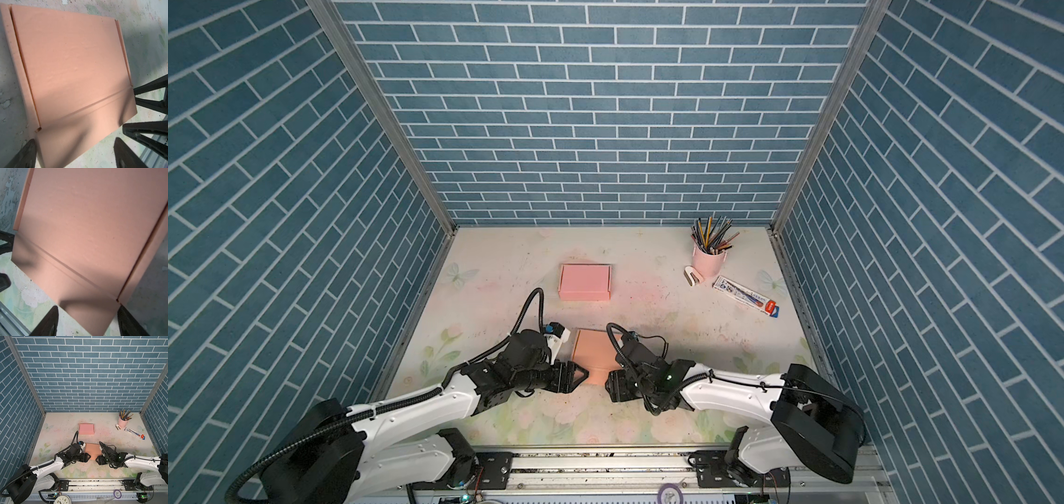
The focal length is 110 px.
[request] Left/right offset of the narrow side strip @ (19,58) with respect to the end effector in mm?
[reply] 44 to the left
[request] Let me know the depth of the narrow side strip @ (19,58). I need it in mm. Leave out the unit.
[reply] 89
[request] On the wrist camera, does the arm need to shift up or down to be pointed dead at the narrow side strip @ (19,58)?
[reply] up
